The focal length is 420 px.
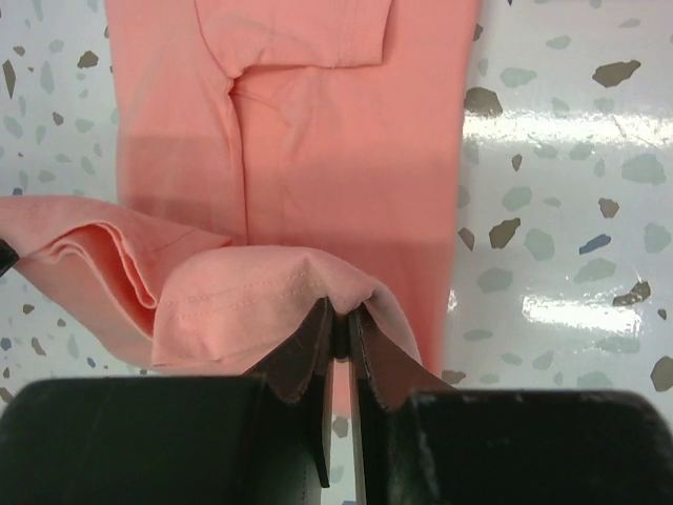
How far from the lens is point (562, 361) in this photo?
0.772ft

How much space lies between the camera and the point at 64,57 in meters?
0.292

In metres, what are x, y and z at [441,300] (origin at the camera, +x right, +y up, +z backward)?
(0.055, -0.024, -0.237)

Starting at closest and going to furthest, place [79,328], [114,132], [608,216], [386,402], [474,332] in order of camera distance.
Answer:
[386,402] → [608,216] → [474,332] → [114,132] → [79,328]

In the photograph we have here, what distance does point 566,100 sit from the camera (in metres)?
0.207

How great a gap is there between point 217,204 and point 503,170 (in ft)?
0.588

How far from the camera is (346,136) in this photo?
242 mm

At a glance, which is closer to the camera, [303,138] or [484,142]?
[484,142]

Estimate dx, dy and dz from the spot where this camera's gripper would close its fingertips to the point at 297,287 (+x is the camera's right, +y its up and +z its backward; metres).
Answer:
(-0.016, 0.008, 0.000)

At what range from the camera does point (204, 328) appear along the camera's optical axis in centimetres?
16.3

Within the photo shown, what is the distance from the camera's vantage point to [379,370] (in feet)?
0.272

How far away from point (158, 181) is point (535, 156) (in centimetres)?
24.0

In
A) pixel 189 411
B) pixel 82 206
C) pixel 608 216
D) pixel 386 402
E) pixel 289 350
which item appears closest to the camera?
pixel 189 411

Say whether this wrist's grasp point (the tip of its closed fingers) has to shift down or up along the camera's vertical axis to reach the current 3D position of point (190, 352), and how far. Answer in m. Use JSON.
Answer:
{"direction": "down", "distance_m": 0.020}

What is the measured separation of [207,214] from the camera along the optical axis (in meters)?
0.277

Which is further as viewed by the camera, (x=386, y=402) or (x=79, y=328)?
(x=79, y=328)

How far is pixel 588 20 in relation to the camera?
19.8cm

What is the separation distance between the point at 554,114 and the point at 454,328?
13.0 centimetres

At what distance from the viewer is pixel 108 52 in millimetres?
281

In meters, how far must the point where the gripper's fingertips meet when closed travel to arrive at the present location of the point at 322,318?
0.029

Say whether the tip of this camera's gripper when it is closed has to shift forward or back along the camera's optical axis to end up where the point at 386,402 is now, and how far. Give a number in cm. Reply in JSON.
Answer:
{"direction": "back", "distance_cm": 9.0}

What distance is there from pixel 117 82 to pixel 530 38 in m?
0.260

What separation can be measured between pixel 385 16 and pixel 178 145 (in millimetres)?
155

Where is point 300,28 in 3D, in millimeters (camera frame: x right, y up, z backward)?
(-25, 130, -232)

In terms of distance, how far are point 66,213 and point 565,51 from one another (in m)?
0.246

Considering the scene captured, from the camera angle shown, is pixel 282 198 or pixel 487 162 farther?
pixel 282 198

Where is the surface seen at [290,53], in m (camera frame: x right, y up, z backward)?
(-0.031, 0.117, -0.234)
